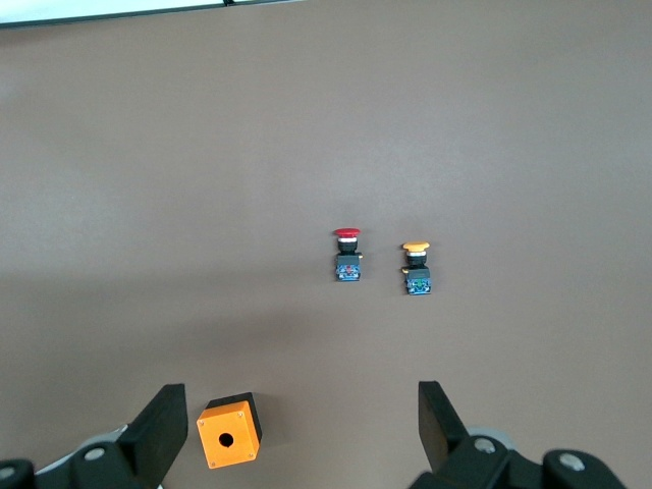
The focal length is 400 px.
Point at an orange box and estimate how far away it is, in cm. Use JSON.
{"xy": [228, 430], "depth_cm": 57.3}
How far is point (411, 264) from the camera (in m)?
0.597
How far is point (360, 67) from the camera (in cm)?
58.8
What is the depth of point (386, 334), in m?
0.624
